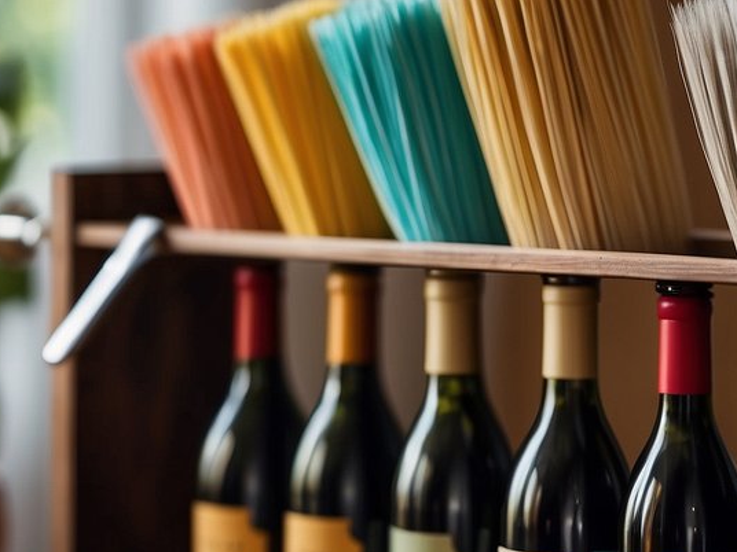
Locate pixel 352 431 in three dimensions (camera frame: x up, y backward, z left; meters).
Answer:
(-0.09, -1.19, 0.01)

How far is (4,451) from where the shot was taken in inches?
99.5

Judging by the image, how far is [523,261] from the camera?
1.06m

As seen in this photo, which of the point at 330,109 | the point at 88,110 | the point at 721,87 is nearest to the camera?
the point at 721,87

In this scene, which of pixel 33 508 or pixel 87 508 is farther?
pixel 33 508

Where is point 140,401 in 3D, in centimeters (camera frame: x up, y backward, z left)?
(-8, -137, 15)

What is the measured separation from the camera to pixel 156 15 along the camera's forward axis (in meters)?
2.56

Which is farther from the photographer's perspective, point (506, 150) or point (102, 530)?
point (102, 530)

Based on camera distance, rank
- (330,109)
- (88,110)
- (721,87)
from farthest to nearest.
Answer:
(88,110), (330,109), (721,87)

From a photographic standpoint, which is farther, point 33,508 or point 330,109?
point 33,508

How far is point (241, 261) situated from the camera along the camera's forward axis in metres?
1.38

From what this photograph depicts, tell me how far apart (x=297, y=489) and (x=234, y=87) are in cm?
24

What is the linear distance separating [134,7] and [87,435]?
129cm

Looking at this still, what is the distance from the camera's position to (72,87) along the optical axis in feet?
8.55

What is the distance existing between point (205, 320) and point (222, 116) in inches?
7.5

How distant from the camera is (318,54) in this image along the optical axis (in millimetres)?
1197

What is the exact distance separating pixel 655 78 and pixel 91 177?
42 centimetres

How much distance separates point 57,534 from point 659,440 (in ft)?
1.56

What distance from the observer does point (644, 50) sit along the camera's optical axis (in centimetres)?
107

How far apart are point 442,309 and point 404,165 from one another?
0.27ft

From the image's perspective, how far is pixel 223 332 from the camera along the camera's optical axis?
141 cm

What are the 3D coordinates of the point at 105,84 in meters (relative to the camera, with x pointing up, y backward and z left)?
(0.24, -2.54, 0.33)

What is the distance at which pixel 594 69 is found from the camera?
1.07 meters
